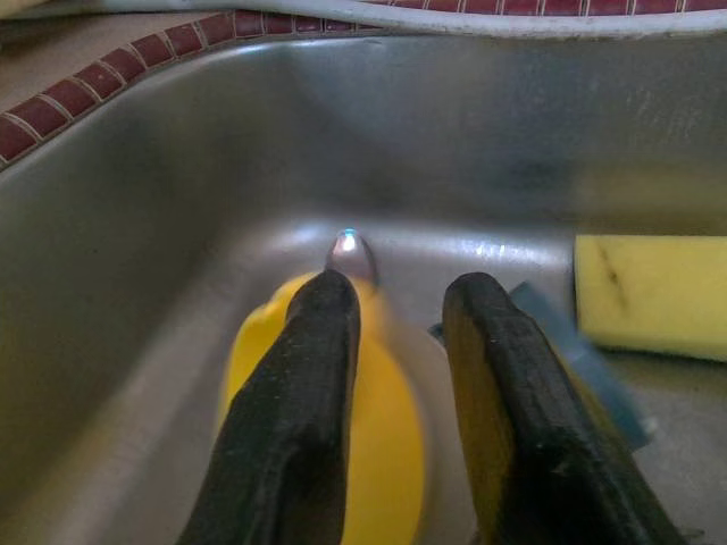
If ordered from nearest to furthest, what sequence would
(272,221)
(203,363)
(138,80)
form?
(138,80) < (203,363) < (272,221)

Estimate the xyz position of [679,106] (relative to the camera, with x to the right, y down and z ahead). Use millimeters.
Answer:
(148, -74, 213)

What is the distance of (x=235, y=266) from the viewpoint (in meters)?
0.312

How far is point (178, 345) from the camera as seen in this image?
0.275m

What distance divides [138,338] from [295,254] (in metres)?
0.114

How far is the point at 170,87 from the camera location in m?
0.246

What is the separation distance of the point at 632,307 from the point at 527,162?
0.096 meters

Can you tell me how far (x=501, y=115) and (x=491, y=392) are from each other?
20.9 cm

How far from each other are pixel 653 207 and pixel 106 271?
0.296 metres

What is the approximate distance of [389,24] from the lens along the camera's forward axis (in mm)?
231

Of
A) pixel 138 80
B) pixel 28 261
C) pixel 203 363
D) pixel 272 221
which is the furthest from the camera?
pixel 272 221

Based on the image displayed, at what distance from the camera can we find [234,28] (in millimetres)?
258

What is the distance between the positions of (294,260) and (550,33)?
20.4 centimetres

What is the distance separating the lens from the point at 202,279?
0.296 meters

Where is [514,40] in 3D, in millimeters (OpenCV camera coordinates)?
(71, -105, 214)

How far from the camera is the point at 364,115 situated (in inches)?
10.51

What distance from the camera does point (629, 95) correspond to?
216 millimetres

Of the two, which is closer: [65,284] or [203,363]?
[65,284]

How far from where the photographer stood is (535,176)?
0.263 m

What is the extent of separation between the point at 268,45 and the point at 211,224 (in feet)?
0.372

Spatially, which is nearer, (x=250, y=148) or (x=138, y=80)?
(x=138, y=80)

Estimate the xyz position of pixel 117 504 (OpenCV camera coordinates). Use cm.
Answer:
(-11.9, 11.6, 22.1)
